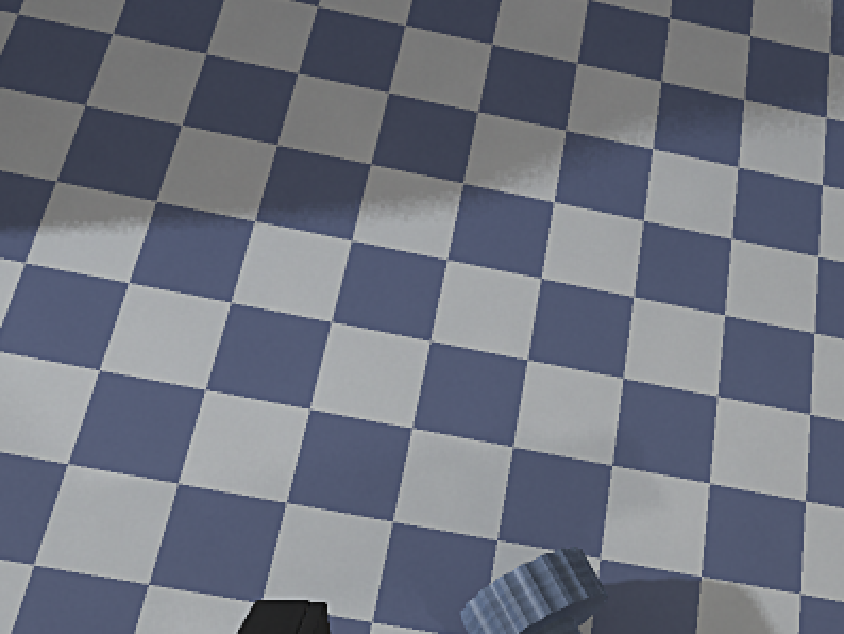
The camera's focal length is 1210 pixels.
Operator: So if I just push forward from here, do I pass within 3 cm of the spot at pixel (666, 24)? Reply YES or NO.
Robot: NO
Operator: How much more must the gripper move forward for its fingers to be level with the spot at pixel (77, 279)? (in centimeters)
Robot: About 7.4 cm along the axis.
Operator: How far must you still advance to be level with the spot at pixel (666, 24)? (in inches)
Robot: Roughly 5.9 in ahead of the tips.
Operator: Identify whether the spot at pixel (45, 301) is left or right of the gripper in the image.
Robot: Left, that's it.
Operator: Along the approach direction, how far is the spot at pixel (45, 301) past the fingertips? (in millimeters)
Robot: The spot at pixel (45, 301): 70 mm.
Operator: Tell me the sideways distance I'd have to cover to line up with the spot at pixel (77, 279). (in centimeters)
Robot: Just about 10.1 cm to the left.
